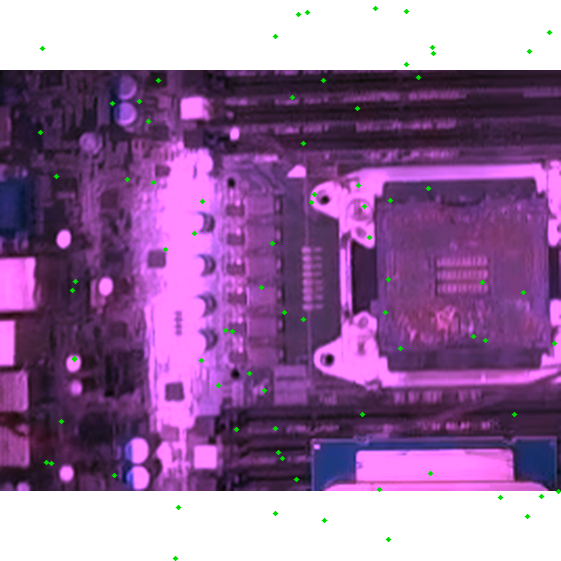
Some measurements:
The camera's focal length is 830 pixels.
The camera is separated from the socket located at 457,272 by 28.1 cm.
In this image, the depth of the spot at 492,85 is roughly 27.9 cm.
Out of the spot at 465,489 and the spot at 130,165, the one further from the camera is the spot at 130,165.
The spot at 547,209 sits 27.6 cm from the camera.
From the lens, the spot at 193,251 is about 29.7 cm away.
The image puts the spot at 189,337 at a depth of 29.4 cm.
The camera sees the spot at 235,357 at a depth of 29.5 cm.
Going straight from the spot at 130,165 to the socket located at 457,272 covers 12.1 cm.
